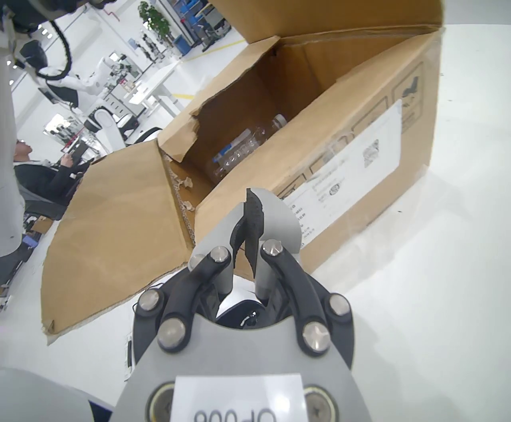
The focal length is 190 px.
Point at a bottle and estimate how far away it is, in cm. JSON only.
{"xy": [249, 140], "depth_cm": 35.4}
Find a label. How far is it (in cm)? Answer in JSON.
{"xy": [265, 397], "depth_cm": 4.5}
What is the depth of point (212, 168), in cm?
37.1
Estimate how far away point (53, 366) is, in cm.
144.5
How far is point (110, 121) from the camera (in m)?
1.798
